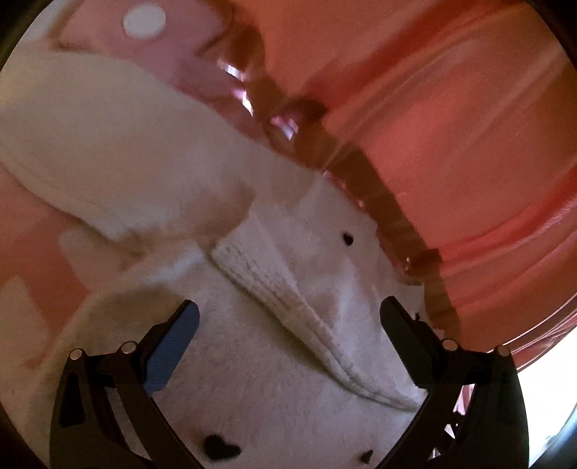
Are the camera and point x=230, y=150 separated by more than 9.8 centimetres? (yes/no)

Yes

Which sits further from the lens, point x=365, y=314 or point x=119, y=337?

point x=365, y=314

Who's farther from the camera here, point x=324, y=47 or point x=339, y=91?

point x=339, y=91

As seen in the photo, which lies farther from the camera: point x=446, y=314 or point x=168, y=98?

point x=446, y=314

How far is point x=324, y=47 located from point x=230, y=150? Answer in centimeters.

14.4

